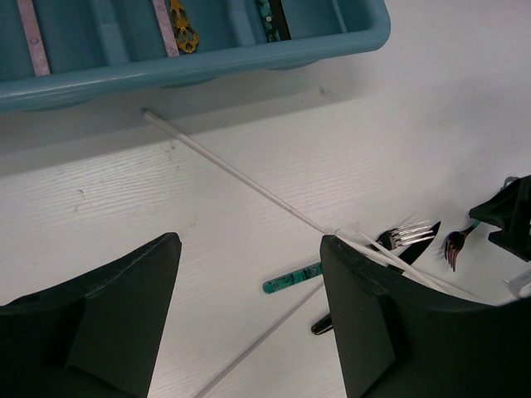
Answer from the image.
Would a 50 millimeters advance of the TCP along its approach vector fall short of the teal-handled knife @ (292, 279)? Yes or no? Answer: yes
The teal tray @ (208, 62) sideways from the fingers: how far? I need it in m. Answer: 0.038 meters to the left, more or less.
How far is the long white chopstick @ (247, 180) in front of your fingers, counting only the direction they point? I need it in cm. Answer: The long white chopstick @ (247, 180): 15.9 centimeters.
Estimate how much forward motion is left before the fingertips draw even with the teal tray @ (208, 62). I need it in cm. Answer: Estimated 16.9 centimeters.
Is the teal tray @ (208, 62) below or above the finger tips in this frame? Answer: The teal tray @ (208, 62) appears above the finger tips in the frame.
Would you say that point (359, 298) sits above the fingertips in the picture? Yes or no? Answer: No.
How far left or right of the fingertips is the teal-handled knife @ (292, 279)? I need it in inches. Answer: 1.4 inches to the right to line up with the teal-handled knife @ (292, 279).
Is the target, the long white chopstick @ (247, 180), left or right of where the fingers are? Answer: Hmm, left.
